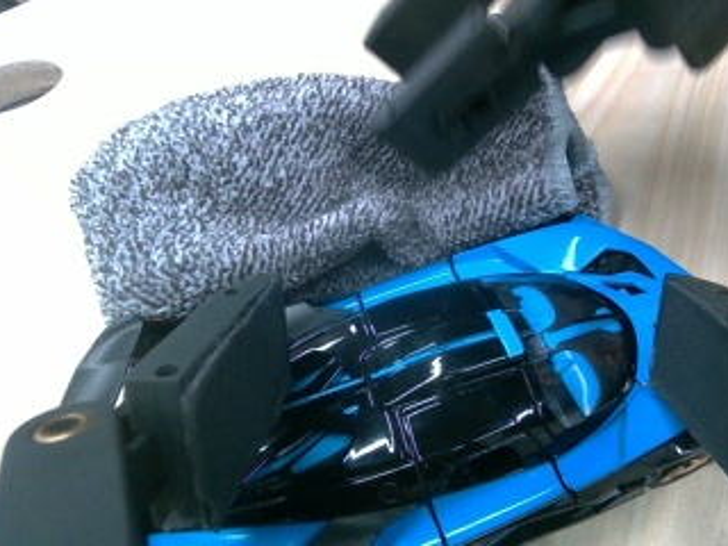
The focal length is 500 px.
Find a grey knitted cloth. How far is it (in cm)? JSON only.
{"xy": [244, 185], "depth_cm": 12.3}
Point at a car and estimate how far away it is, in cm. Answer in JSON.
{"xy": [478, 424], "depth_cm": 9.4}
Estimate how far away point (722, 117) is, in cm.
20.0
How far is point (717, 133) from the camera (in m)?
0.193
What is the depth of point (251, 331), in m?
0.077
